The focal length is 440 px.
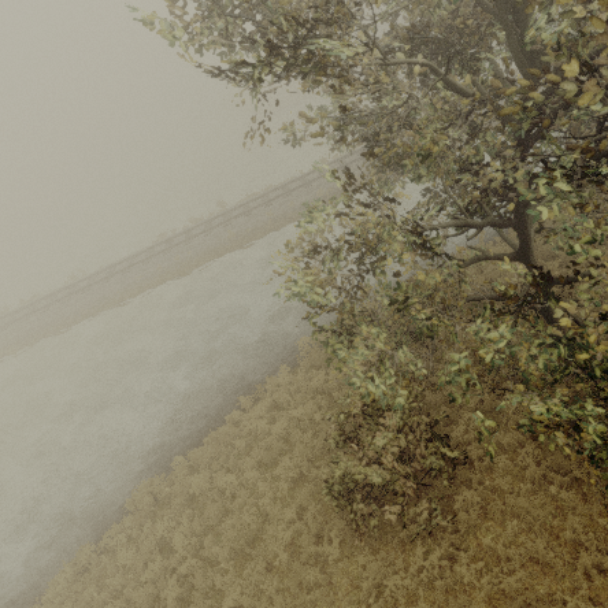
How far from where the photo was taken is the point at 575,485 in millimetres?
9625

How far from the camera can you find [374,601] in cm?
972

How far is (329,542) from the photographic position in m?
11.1

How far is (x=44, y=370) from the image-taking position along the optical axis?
25.0 meters

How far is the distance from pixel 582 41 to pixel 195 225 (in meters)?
28.1

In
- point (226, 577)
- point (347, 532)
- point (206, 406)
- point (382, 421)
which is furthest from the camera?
point (206, 406)

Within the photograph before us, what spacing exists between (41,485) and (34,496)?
1.32 ft

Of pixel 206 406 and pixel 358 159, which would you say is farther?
pixel 358 159

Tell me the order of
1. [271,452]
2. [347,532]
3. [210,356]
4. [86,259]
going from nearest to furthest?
1. [347,532]
2. [271,452]
3. [210,356]
4. [86,259]

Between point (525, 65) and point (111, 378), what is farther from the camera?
point (111, 378)

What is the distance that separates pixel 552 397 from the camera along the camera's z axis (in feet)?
25.3

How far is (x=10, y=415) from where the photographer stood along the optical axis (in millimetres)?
22827

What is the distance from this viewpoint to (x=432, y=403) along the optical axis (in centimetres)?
1244

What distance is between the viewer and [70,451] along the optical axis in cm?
1853

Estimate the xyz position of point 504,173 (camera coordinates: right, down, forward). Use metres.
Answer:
(4.08, -2.67, 8.39)

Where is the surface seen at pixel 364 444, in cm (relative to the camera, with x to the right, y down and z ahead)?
(134, 294, 974)

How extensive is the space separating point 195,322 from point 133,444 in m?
6.55

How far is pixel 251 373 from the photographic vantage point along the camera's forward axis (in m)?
17.2

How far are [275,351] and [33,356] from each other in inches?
682

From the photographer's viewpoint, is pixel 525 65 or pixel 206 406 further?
pixel 206 406
